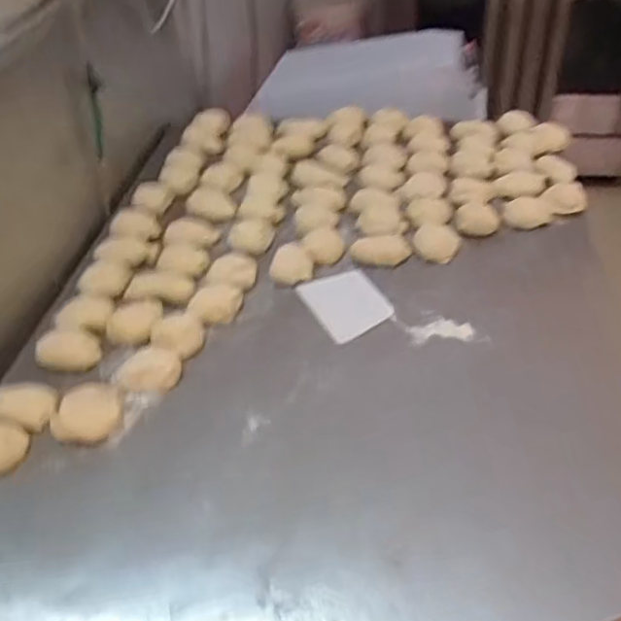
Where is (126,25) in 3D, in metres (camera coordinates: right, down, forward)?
(-0.312, -0.486, 1.095)

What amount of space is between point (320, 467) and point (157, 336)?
0.271 m

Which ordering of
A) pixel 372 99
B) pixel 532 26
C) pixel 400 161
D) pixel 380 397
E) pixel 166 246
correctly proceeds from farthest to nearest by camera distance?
pixel 532 26 → pixel 372 99 → pixel 400 161 → pixel 166 246 → pixel 380 397

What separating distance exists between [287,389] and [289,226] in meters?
0.360

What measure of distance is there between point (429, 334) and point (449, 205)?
0.938ft

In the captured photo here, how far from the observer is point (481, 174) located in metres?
1.090

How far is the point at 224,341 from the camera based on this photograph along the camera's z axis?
32.77 inches

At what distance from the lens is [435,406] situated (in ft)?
2.451

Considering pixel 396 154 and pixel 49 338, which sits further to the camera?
pixel 396 154

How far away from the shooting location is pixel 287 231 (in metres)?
1.038

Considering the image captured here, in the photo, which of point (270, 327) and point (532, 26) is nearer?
point (270, 327)

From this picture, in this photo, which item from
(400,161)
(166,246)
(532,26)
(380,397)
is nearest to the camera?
(380,397)

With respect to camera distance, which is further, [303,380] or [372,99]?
[372,99]

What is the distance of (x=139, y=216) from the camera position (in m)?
1.036

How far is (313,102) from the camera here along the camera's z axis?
144.1 cm

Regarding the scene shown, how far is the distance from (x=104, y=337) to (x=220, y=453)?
0.847ft

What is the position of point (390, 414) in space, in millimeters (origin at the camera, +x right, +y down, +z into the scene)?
(94, 122, 740)

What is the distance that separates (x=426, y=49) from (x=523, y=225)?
2.218 feet

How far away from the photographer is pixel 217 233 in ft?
3.322

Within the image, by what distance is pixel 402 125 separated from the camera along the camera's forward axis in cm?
119.1

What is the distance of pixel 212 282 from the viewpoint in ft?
2.950

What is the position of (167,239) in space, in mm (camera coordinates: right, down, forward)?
(-218, -109, 985)

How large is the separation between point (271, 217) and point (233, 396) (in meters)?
0.366
